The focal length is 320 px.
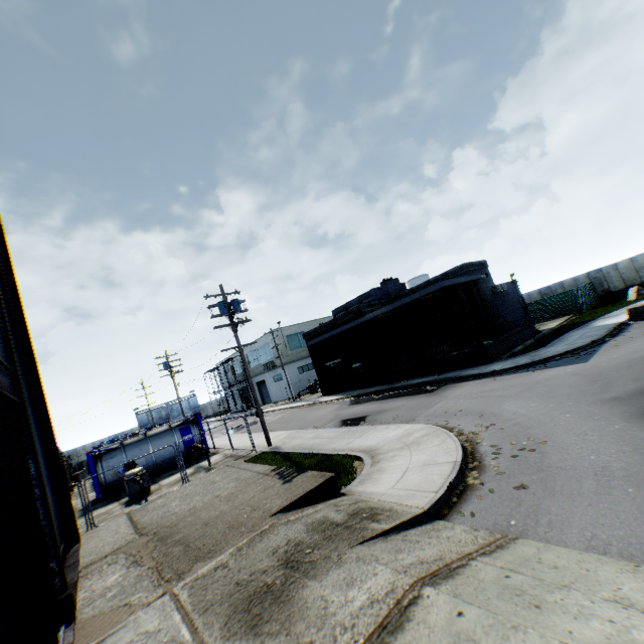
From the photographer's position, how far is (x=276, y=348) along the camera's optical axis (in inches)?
1654

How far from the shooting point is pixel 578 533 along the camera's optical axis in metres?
4.96

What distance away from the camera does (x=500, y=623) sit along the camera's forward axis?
128 inches

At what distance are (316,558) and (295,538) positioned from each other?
3.33 feet

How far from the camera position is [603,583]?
3775 millimetres

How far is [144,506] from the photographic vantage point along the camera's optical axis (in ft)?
41.4

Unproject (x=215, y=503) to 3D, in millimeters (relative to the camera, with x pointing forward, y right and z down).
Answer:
(10023, -3305, 5654)

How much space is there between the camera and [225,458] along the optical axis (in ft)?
63.5

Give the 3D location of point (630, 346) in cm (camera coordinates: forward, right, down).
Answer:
(1416, 1356, 108)

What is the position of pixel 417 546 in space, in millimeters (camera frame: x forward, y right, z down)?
(5254, 1552, 3670)

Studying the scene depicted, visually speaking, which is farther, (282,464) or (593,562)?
(282,464)

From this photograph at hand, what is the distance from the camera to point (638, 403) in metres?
8.59

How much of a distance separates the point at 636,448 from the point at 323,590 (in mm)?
6879

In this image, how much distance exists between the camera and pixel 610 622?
3096 mm

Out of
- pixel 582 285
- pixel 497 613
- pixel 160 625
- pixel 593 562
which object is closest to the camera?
pixel 497 613

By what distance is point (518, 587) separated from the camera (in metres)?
3.83

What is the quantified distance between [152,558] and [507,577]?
7644 mm

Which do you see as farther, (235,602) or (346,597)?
(235,602)

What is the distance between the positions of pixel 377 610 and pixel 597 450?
20.4ft

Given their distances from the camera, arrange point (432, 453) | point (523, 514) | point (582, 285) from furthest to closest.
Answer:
1. point (582, 285)
2. point (432, 453)
3. point (523, 514)

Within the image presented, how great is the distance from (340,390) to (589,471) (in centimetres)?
2734

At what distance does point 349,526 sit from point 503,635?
3576 millimetres

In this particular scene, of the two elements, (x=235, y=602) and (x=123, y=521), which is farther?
(x=123, y=521)
